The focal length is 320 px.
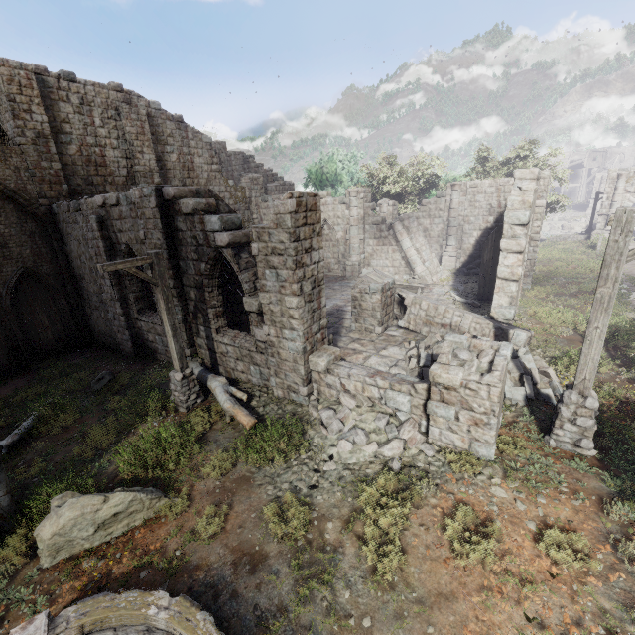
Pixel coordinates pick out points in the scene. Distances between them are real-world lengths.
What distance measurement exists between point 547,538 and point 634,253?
493cm

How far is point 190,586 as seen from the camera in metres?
4.92

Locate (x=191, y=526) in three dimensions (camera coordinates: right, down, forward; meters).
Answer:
(-2.34, 3.89, 5.91)

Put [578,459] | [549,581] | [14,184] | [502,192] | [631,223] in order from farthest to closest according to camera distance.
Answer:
[502,192], [14,184], [578,459], [631,223], [549,581]

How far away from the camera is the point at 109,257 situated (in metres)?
13.4

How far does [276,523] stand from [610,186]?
126 feet

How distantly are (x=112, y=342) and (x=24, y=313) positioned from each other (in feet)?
13.5

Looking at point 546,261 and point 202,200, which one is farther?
point 546,261

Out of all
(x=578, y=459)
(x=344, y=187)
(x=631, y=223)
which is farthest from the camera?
(x=344, y=187)

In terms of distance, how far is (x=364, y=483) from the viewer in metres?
5.96

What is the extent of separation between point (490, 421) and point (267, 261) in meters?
6.22

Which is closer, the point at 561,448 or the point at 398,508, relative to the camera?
the point at 398,508

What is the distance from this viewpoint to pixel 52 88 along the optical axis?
50.2 ft

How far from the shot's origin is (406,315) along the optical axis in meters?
12.8

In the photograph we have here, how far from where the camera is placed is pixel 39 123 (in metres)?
14.9

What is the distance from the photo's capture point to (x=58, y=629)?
4.10 m

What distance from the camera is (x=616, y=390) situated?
8.32 meters

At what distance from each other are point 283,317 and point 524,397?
6.66 m

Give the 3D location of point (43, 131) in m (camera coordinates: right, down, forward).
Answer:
(-12.98, -8.80, 15.02)

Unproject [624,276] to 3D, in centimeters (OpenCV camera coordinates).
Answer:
(1727, -232, 1786)

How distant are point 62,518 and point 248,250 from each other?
35.1 feet

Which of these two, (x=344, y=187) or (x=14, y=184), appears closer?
(x=14, y=184)

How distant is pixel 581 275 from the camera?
1881 centimetres
